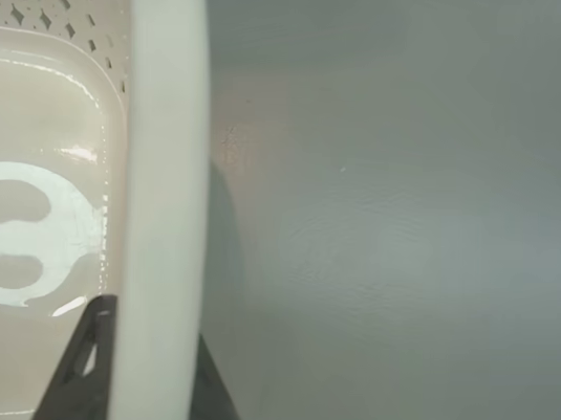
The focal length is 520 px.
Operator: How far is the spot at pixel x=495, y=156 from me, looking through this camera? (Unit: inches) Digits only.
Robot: 11.2
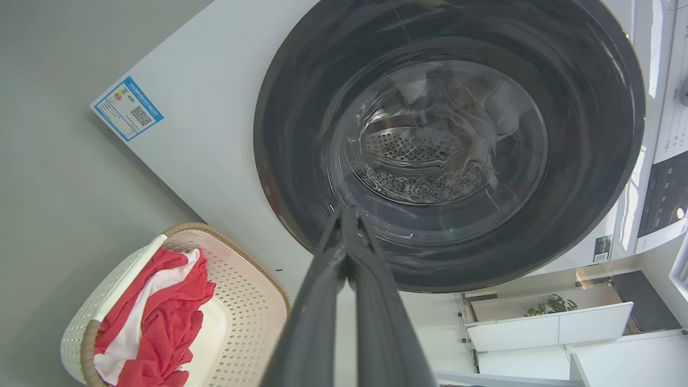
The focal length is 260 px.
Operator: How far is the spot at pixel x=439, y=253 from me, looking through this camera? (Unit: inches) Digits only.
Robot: 18.6
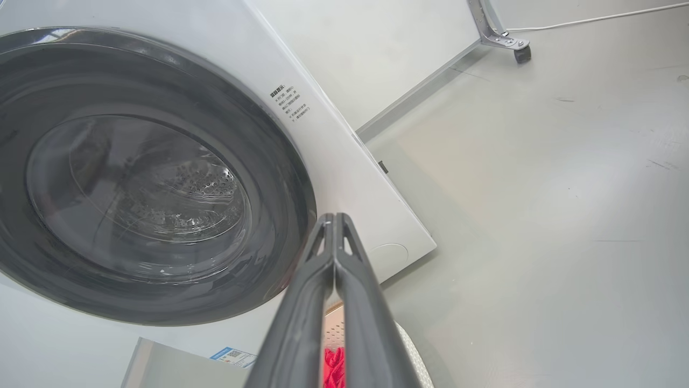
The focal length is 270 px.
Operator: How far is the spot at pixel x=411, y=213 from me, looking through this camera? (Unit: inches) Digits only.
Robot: 19.6
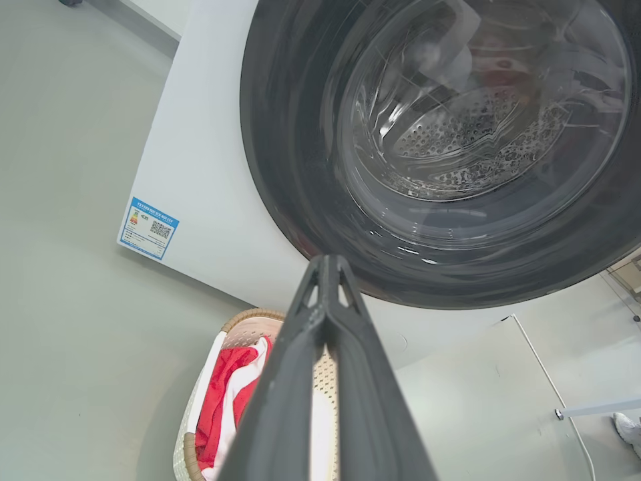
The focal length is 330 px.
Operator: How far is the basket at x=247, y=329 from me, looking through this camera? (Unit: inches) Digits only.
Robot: 18.2
